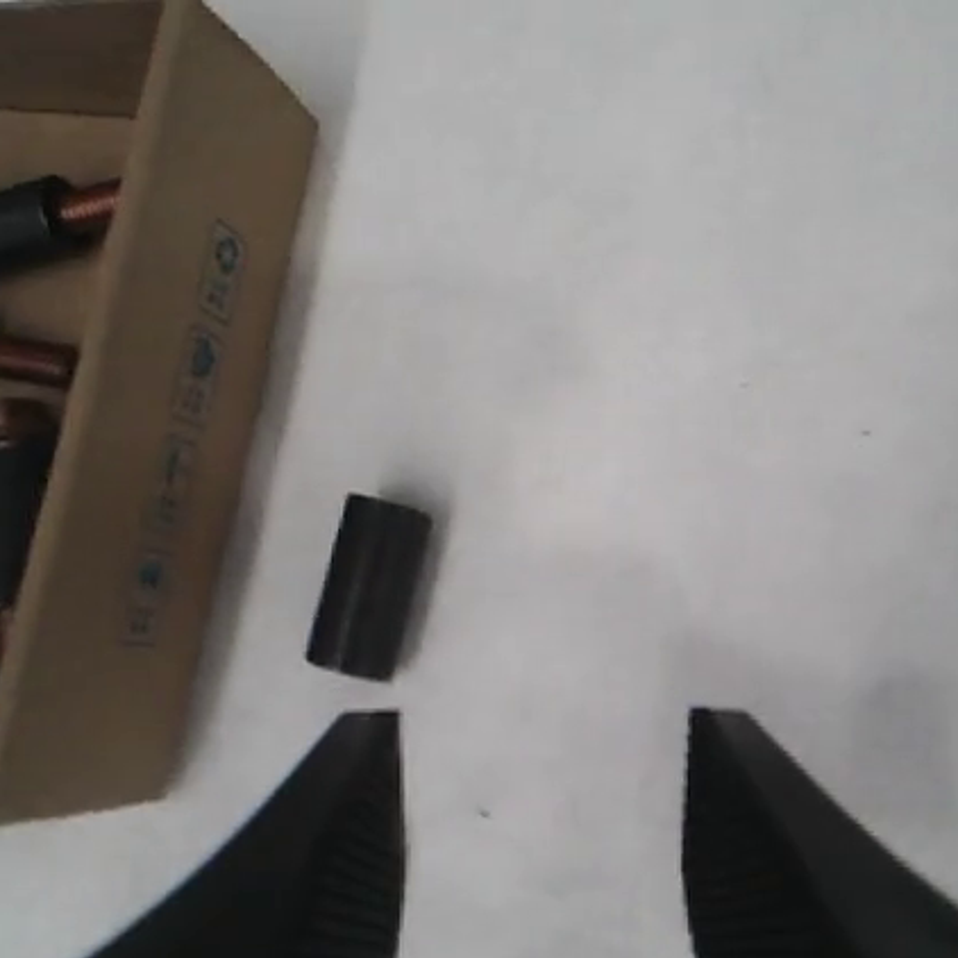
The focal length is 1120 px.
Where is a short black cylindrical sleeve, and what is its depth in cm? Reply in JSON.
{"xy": [366, 586], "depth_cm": 21.1}
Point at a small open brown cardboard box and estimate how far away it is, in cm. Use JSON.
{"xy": [191, 455], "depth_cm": 22.1}
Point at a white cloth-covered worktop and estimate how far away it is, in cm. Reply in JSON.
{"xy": [893, 341], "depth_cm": 20.6}
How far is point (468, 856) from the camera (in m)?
0.21
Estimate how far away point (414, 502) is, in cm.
22.9
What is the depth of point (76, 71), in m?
0.24
